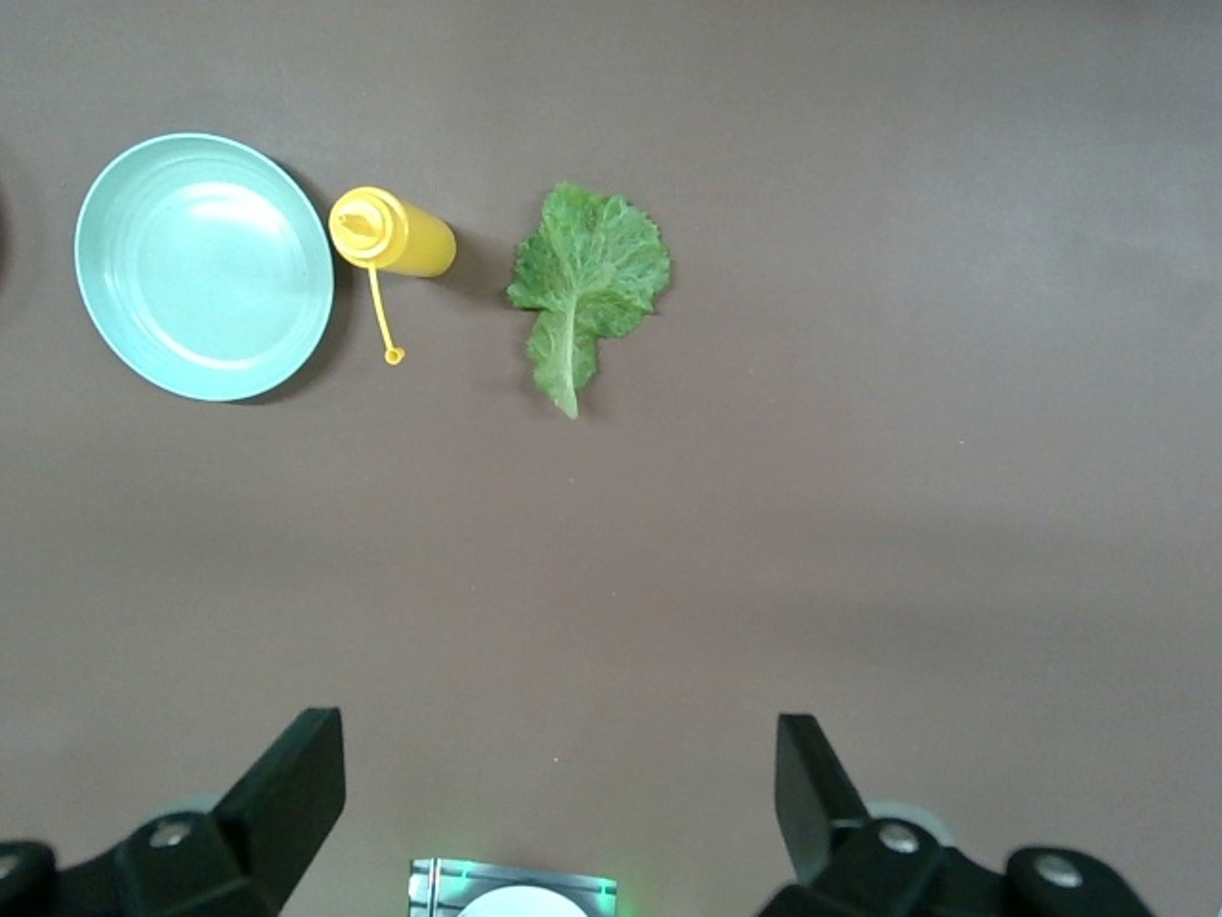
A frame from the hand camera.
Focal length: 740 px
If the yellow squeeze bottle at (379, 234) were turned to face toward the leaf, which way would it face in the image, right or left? right
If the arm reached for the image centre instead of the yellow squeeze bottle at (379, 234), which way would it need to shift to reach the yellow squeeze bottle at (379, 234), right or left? left
